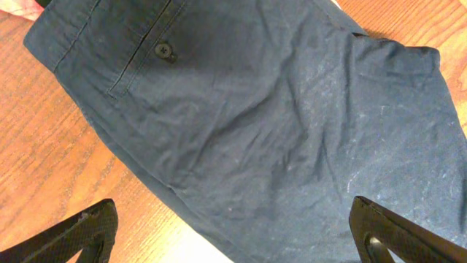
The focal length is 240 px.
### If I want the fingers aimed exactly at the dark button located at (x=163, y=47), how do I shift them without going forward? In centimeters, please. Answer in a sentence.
The gripper is lined up with the dark button located at (x=163, y=47) once it moves 6.9 cm to the left and 4.8 cm up.

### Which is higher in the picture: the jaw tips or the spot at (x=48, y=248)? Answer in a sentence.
The jaw tips are higher in the picture.

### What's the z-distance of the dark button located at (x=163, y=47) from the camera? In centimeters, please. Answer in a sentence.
The estimated depth of the dark button located at (x=163, y=47) from the camera is 23.6 cm.

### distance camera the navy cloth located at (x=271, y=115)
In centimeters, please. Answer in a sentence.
The distance between the camera and the navy cloth located at (x=271, y=115) comes out to 24.8 cm.

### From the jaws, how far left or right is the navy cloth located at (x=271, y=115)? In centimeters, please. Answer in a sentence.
The lateral move that lines the hand up with the navy cloth located at (x=271, y=115) is 4.1 cm to the right.

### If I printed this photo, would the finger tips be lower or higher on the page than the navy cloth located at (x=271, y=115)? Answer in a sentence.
In the photo, the finger tips appear lower than the navy cloth located at (x=271, y=115).

